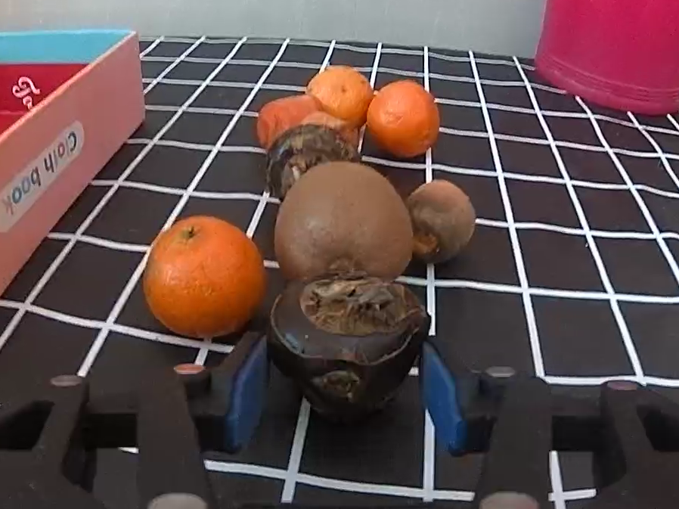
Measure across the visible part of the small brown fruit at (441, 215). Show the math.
Physical size ≈ 3.2 cm
Edge pixels: (435, 179), (448, 259)
Size in pixels = √((448 - 435)² + (259 - 179)²) = 81 px
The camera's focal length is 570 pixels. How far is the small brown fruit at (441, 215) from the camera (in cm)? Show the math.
Depth = focal length · physical size / size in pixels = 570 · 3.2 / 81 = 22.5 cm
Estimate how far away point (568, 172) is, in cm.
29.7
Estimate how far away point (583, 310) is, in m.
0.21
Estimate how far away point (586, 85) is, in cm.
38.8
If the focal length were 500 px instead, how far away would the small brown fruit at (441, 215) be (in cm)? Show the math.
Depth = focal length · physical size / size in pixels = 500 · 3.2 / 81 = 19.8 cm
